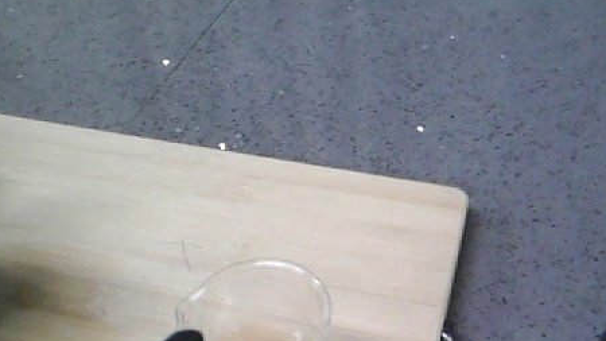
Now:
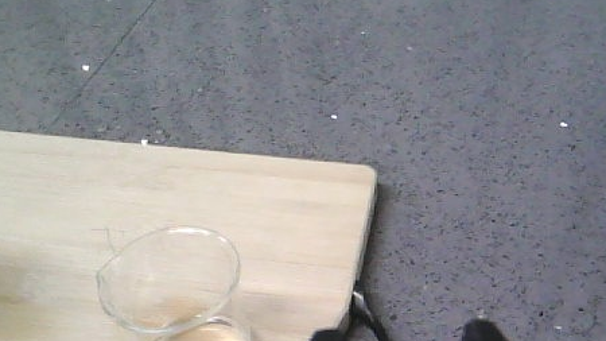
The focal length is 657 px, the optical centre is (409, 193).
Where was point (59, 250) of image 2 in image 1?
[133, 262]
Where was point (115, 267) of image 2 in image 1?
[196, 301]
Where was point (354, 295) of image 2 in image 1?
[443, 338]
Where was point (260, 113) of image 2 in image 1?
[343, 121]
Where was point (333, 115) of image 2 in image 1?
[419, 127]
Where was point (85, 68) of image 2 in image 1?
[165, 62]
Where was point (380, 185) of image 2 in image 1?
[470, 210]
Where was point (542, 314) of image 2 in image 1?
out of view
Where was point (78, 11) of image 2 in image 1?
[161, 1]
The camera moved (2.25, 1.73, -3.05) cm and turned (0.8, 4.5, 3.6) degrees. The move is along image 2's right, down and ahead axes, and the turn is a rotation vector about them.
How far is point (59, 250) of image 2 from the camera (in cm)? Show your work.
Same point in image 1: (133, 262)
Lens distortion: small
With the camera's turn undone = (133, 262) rotated by (-0.8, -4.5, -3.6) degrees = (75, 294)
Shift in y = 294 - 250 = 44 px
Pixels from centre = 294 - 193 = 101 px
Depth = (focal length * move down - pixels from centre * move ahead) / shift = (657 * 1.73 - 101 * (-3.05)) / 44 = (1136.61 - (-308.05)) / 44 = 1444.66 / 44 = 32.8 cm
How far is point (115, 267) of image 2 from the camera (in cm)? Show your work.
Same point in image 1: (196, 301)
Lens distortion: small
With the camera's turn undone = (196, 301) rotated by (-0.8, -4.5, -3.6) degrees = (145, 329)
Shift in y = 329 - 267 = 62 px
Pixels from centre = 329 - 193 = 136 px
Depth = (focal length * move down - pixels from centre * move ahead) / shift = (657 * 1.73 - 136 * (-3.05)) / 62 = (1136.61 - (-414.8)) / 62 = 1551.41 / 62 = 25.0 cm
